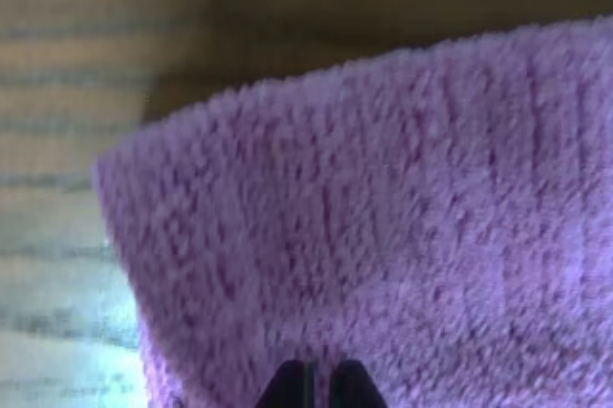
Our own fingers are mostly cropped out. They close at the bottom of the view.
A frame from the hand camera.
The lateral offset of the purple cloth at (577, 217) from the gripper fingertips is 4.8 cm to the right.
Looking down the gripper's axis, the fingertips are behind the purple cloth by 2.7 cm.
